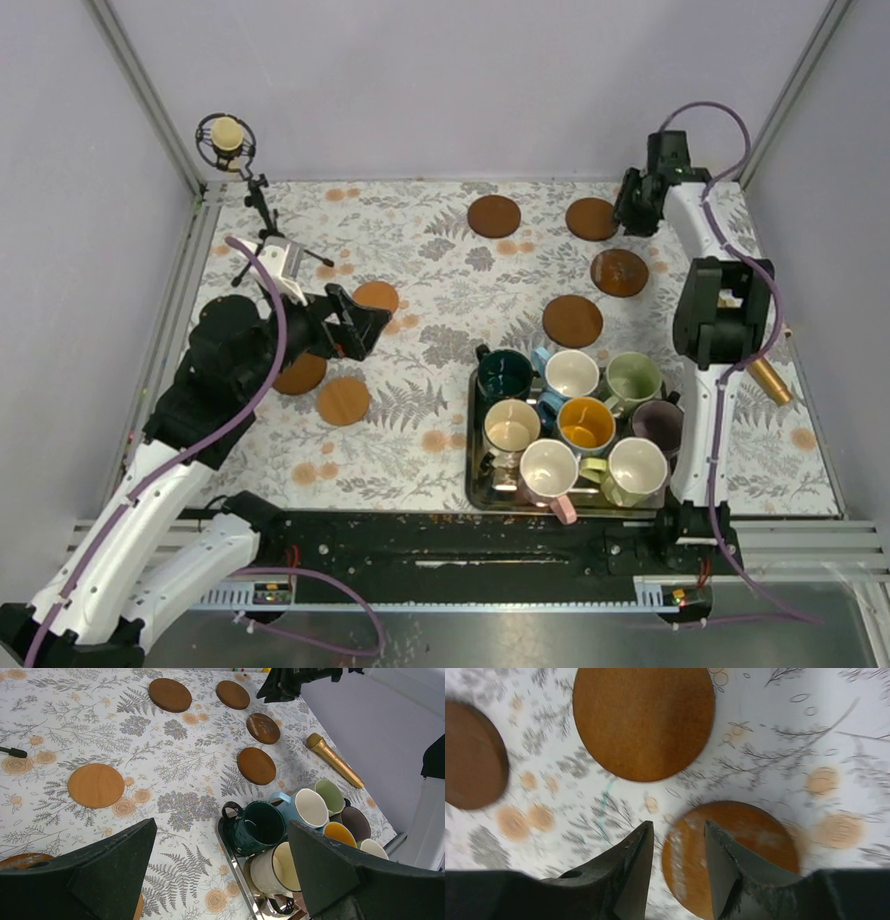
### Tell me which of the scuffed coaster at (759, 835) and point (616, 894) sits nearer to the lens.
Point (616, 894)

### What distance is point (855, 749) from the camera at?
0.161 m

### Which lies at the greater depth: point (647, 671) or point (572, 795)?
Point (572, 795)

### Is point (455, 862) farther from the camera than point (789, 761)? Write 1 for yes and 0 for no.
1

